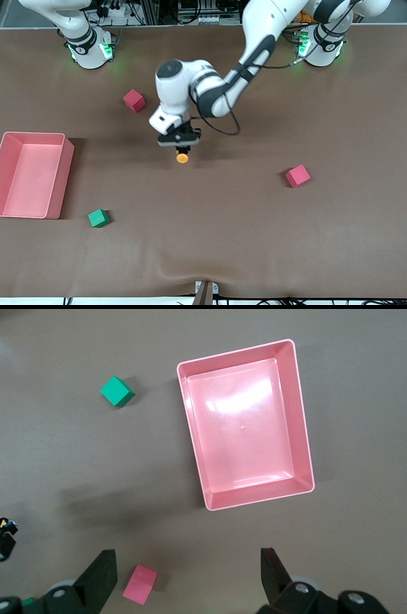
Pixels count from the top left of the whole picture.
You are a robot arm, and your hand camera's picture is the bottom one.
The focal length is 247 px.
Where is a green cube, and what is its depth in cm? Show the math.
Position in the image: (116, 391)
Edge pixels: (107, 382), (127, 402)
Size in pixels = √((127 − 107)² + (402 − 382)²) = 28 px
Actual size ≈ 6.3 cm
Depth = focal length × actual size / size in pixels = 247 × 6.3 / 28 = 55.6 cm
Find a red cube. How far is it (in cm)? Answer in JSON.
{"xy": [139, 584], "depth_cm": 63.0}
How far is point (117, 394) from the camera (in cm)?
56.1
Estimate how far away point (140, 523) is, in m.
0.67
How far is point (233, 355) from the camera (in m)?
0.51
